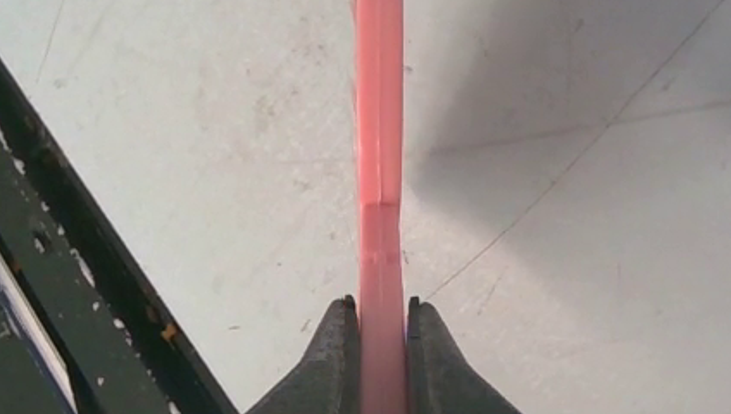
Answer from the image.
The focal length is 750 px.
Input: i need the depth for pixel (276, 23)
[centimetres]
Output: 33.6 centimetres
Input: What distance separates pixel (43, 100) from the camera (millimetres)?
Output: 411 millimetres
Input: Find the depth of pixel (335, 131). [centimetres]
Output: 32.1 centimetres
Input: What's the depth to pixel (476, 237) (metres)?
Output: 0.289 metres
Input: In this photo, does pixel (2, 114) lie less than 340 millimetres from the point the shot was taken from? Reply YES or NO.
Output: NO
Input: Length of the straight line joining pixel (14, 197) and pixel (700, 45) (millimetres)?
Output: 357 millimetres
